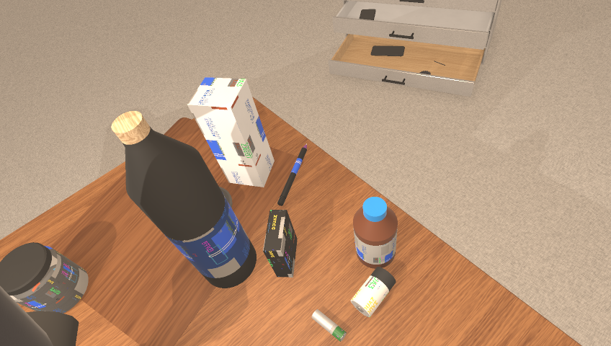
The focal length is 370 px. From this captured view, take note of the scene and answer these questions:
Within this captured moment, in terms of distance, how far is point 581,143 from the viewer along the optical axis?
1.35m

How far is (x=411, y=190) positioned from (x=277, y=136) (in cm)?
75.0

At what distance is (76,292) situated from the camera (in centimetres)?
57.3

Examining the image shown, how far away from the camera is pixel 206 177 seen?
1.362 feet

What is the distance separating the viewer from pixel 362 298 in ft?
1.60

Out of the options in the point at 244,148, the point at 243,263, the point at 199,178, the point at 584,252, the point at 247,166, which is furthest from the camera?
the point at 584,252

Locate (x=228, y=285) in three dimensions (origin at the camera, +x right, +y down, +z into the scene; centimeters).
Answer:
(-11.6, 16.9, 55.4)

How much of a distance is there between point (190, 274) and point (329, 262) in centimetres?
22.3

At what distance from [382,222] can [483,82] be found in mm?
1421

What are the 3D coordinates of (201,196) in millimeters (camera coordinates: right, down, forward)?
(-116, 26, 410)

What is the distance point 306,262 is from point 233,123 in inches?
9.42

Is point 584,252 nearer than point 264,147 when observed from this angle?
No

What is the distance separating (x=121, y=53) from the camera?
228.8cm

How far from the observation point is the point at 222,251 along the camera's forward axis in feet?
1.60

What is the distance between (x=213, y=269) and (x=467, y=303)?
349mm

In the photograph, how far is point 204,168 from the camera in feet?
1.36

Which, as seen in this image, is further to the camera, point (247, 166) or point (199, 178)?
point (247, 166)

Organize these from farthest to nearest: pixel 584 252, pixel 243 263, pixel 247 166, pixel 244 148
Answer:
pixel 584 252, pixel 247 166, pixel 244 148, pixel 243 263

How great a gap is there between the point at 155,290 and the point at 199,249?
7.07 inches

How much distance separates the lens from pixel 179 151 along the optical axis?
0.39 metres

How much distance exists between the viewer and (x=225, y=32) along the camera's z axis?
7.383 ft

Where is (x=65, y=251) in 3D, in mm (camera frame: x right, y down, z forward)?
(-428, 139, 654)

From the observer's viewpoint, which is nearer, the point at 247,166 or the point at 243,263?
the point at 243,263
